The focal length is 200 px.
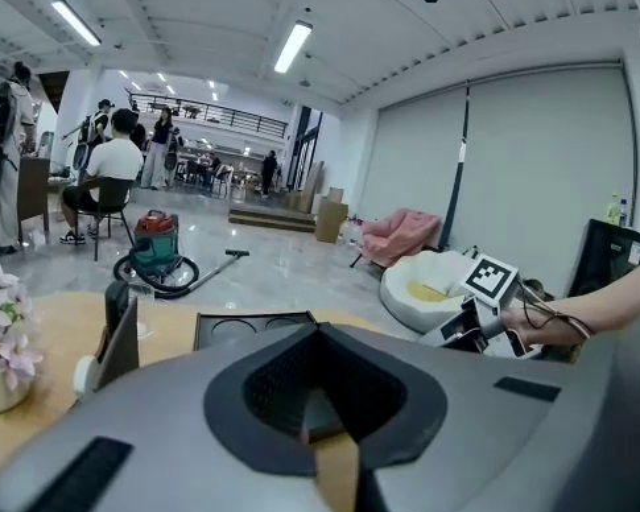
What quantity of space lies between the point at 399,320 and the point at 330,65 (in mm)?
3583

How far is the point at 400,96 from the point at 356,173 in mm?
1484

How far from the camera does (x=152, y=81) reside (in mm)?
3623

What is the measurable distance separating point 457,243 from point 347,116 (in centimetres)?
336.4

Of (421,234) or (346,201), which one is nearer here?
(421,234)

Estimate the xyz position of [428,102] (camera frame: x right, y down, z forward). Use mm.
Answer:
(1565, -2115, 2119)

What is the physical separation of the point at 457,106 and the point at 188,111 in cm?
736.0

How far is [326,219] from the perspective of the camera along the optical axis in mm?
3389

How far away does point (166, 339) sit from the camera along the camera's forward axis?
0.352m

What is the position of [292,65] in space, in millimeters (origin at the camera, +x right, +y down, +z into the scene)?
(-444, -3112, 2380)

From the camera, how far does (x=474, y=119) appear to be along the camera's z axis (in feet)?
5.293

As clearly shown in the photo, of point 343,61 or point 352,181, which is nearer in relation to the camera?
point 343,61

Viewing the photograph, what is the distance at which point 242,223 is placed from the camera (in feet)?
11.107

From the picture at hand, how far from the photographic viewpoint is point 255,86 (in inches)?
113.37

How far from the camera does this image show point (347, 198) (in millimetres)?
3580

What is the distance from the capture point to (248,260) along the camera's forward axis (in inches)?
78.49

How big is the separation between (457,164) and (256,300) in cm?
250.0

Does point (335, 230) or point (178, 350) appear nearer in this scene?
point (178, 350)

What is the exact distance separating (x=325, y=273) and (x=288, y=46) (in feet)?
9.083

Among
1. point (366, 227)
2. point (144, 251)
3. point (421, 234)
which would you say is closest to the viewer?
point (144, 251)

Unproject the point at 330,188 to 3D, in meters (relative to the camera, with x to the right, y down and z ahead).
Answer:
(0.233, -1.458, 4.112)

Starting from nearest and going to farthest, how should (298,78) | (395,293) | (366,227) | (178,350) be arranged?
(178,350)
(395,293)
(366,227)
(298,78)

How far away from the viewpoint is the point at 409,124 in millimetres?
2466
